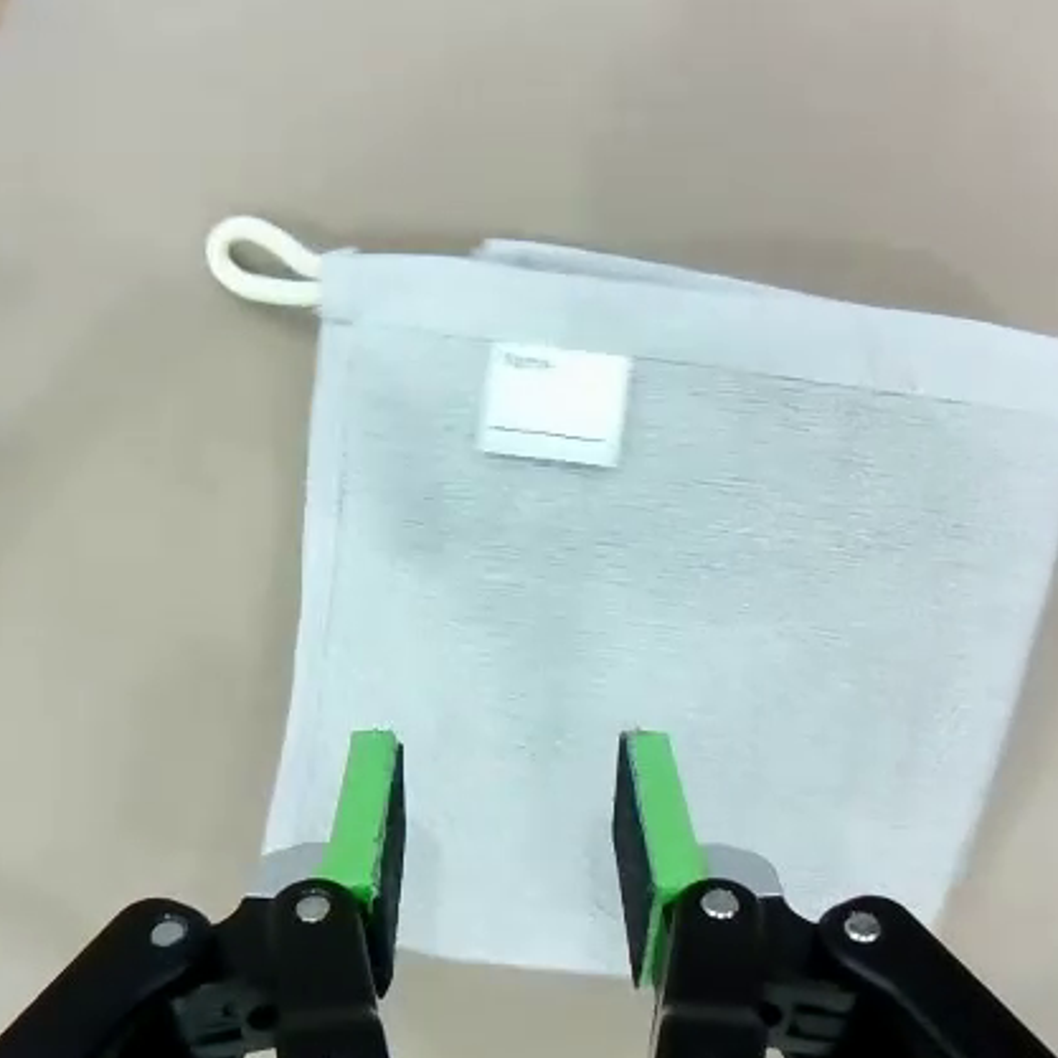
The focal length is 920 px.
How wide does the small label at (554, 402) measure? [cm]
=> Roughly 3.2 centimetres
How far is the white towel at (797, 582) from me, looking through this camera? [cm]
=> Roughly 21.0 centimetres
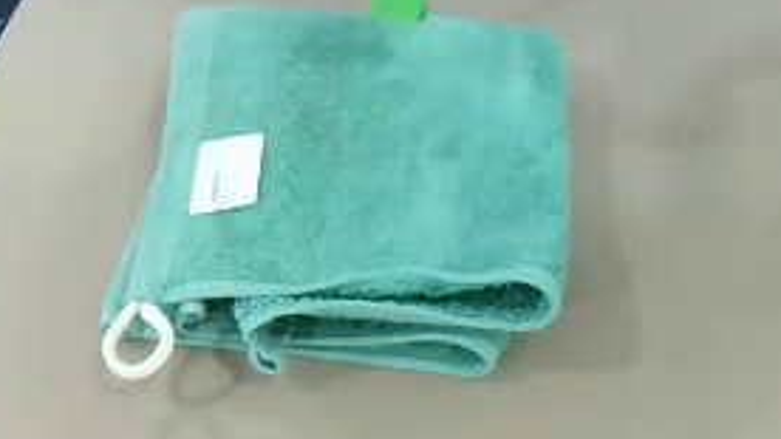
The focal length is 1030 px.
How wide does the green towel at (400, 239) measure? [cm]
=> Roughly 17.3 centimetres
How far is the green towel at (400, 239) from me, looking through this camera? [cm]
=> Roughly 39.8 centimetres
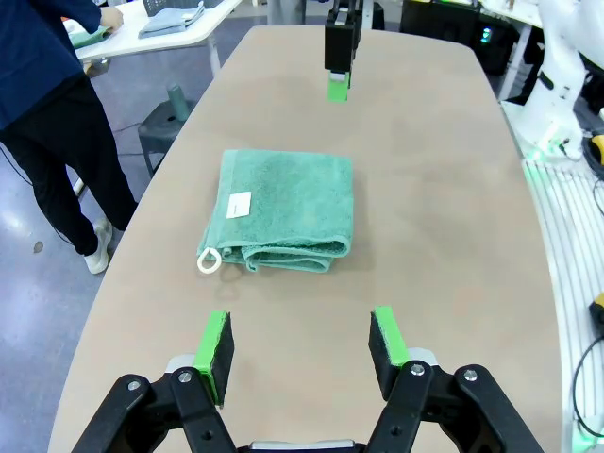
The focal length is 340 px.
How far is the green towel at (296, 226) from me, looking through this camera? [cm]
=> Roughly 39.6 centimetres
